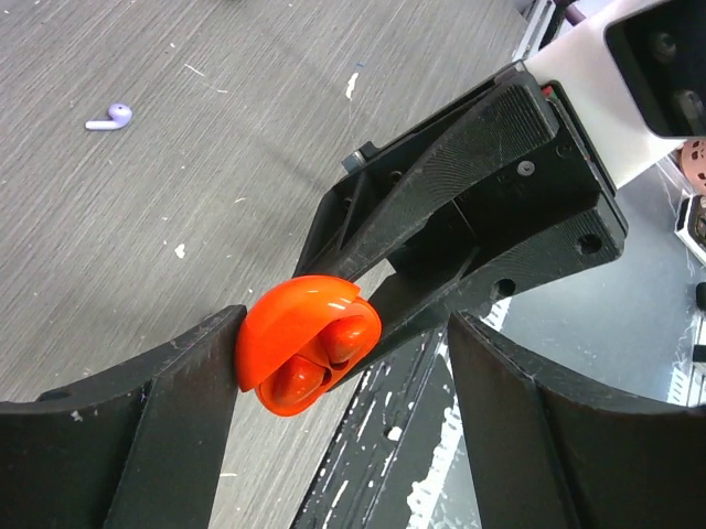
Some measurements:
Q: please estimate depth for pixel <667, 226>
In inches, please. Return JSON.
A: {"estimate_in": 26.7}
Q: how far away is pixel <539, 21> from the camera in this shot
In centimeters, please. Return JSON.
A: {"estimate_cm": 59.0}
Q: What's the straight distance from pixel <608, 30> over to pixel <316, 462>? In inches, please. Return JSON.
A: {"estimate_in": 13.8}
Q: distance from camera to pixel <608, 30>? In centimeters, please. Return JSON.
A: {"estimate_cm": 12.9}
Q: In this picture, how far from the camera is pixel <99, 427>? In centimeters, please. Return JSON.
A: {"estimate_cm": 6.2}
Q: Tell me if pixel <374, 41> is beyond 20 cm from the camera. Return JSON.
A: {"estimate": true}
